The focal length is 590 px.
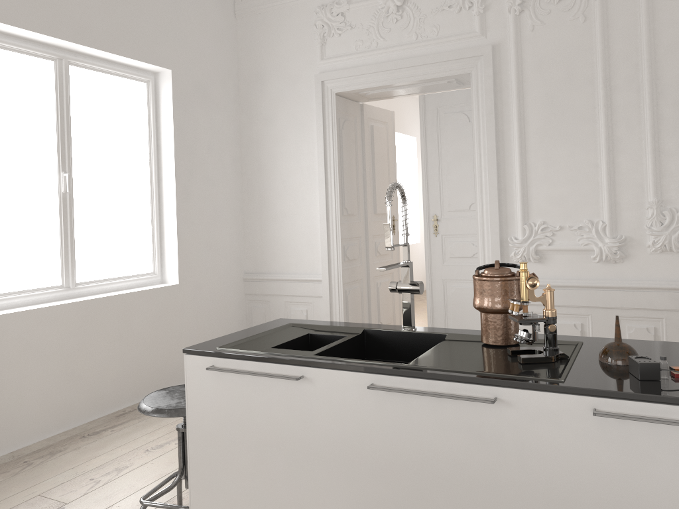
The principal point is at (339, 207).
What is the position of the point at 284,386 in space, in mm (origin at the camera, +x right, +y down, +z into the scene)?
(-180, 580, 1904)

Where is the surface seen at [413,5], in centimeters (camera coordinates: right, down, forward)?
(60, -165, 479)

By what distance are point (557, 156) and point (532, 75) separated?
633 millimetres

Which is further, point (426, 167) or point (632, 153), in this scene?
point (426, 167)

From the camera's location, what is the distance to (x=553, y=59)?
4.28m

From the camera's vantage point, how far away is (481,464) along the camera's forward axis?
5.25ft

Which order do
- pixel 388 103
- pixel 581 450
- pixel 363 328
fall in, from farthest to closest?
1. pixel 388 103
2. pixel 363 328
3. pixel 581 450

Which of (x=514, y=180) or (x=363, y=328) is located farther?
(x=514, y=180)

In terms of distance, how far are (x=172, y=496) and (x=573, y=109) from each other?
355 cm

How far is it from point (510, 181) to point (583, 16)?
4.19ft

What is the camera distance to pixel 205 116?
5192 mm

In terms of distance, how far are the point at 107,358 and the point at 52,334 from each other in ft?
1.64

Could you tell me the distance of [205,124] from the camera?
5187 millimetres

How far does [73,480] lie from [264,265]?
2.68 m

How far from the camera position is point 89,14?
4.15 metres

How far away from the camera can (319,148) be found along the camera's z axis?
5162 mm

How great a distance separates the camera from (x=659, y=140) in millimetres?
3968

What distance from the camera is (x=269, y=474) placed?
1.93 metres

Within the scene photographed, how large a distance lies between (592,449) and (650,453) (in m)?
0.13

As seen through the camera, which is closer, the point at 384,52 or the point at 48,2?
the point at 48,2

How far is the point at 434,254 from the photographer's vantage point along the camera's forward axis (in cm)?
531

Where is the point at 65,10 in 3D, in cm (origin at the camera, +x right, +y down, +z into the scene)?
(-186, -134, 398)

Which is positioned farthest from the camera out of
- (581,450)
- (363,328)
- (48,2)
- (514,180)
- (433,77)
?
(433,77)
